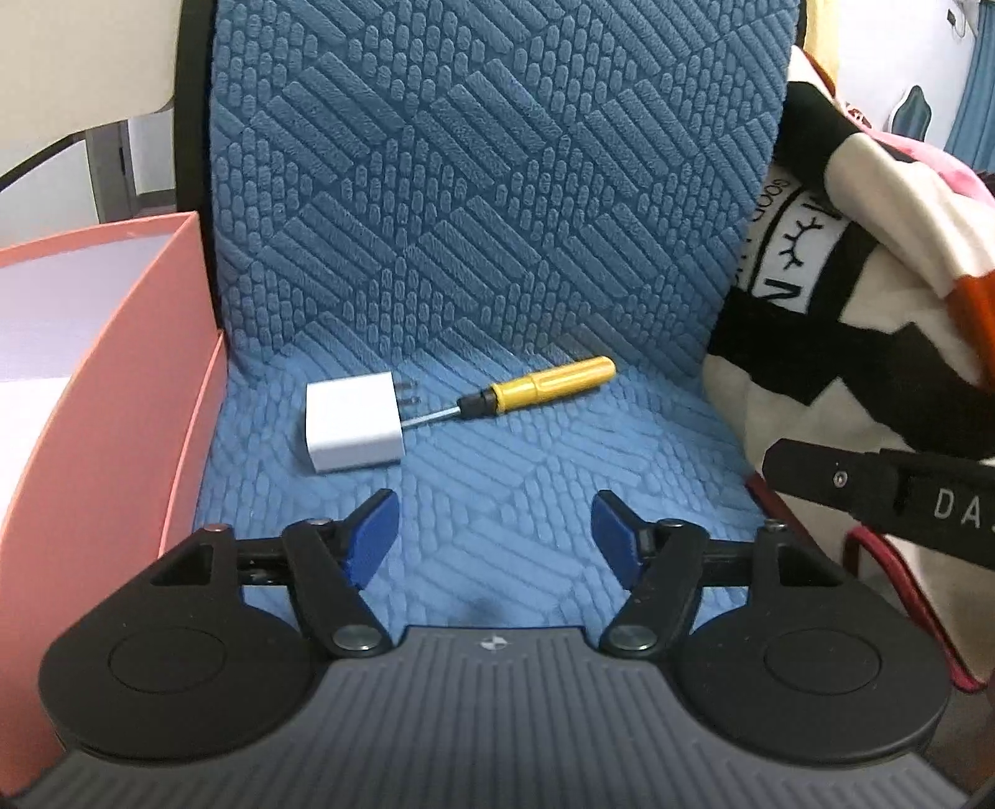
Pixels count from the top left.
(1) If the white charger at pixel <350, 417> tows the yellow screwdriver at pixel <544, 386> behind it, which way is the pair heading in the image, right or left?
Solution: left
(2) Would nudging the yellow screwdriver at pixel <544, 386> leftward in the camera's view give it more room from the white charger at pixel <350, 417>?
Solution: no
